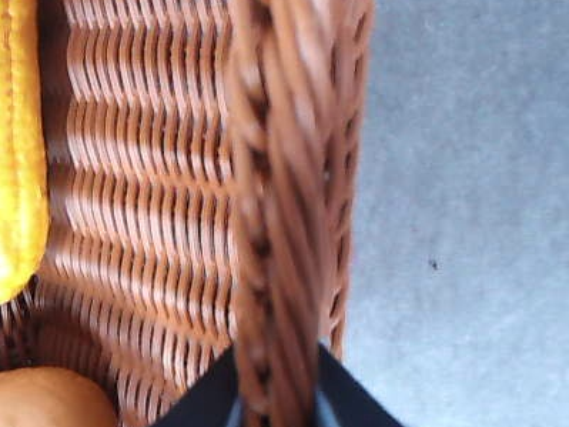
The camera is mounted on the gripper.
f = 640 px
- What depth would a depth sensor at the camera report for the basket at x=157, y=144?
[A] 33 centimeters [B] 18 centimeters
- [B] 18 centimeters
- what depth is the potato at x=14, y=423 at
[A] 20 centimeters [B] 10 centimeters
- [A] 20 centimeters
- Which is nearest the camera out of the point at x=93, y=253 and the point at x=354, y=363?
[A] the point at x=354, y=363 [B] the point at x=93, y=253
- [B] the point at x=93, y=253
